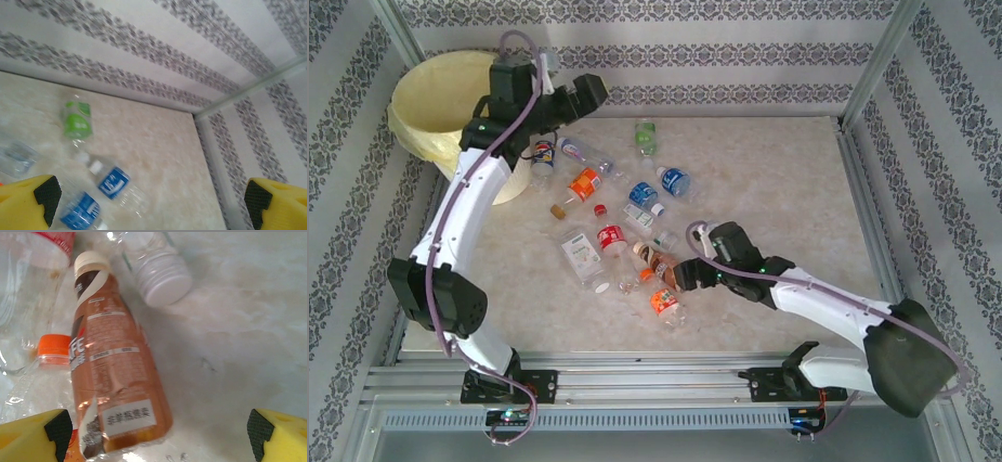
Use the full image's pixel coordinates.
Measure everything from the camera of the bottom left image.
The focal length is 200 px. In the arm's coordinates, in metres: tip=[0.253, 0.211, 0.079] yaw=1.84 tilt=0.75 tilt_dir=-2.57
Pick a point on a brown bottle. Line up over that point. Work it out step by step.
Brown bottle: at (115, 381)
Spot straight below the gripper: (173, 413)
Offset right in the picture ≈ -0.028 m
Offset up in the picture ≈ 0.018 m
Picture right, in the arm's axes = (cos(yaw), sin(yaw)) = (cos(1.84), sin(1.84)) = (-0.266, 0.964)
Picture up, in the arm's axes = (-sin(yaw), cos(yaw)) = (-0.964, -0.266)
Move = offset right · picture right + offset up · picture up = -0.028 · (-0.266, 0.964) + 0.018 · (-0.964, -0.266) = (-0.010, -0.032) m
Goal = tip + move = (0.253, 0.211) + (-0.010, -0.032) = (0.243, 0.179) m
Length of the move = √((-0.010)² + (-0.032)²) = 0.034 m
Already lined up (within 0.02 m)? 0.034 ≥ 0.02, so no
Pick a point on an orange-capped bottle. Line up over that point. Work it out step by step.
Orange-capped bottle: at (50, 350)
Spot straight below the gripper: (173, 413)
Offset right in the picture ≈ -0.093 m
Offset up in the picture ≈ 0.043 m
Picture right, in the arm's axes = (cos(yaw), sin(yaw)) = (cos(1.84), sin(1.84)) = (-0.266, 0.964)
Picture up, in the arm's axes = (-sin(yaw), cos(yaw)) = (-0.964, -0.266)
Move = offset right · picture right + offset up · picture up = -0.093 · (-0.266, 0.964) + 0.043 · (-0.964, -0.266) = (-0.017, -0.101) m
Goal = tip + move = (0.253, 0.211) + (-0.017, -0.101) = (0.236, 0.110) m
Length of the move = √((-0.017)² + (-0.101)²) = 0.102 m
Already lined up (within 0.02 m)? 0.102 ≥ 0.02, so no
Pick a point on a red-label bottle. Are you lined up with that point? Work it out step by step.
Red-label bottle: at (40, 232)
Spot straight below the gripper: (173, 413)
Offset right in the picture ≈ -0.105 m
Offset up in the picture ≈ 0.142 m
Picture right, in the arm's axes = (cos(yaw), sin(yaw)) = (cos(1.84), sin(1.84)) = (-0.266, 0.964)
Picture up, in the arm's axes = (-sin(yaw), cos(yaw)) = (-0.964, -0.266)
Move = offset right · picture right + offset up · picture up = -0.105 · (-0.266, 0.964) + 0.142 · (-0.964, -0.266) = (-0.109, -0.139) m
Goal = tip + move = (0.253, 0.211) + (-0.109, -0.139) = (0.144, 0.072) m
Length of the move = √((-0.109)² + (-0.139)²) = 0.177 m
Lined up (within 0.02 m)? 0.177 ≥ 0.02, so no
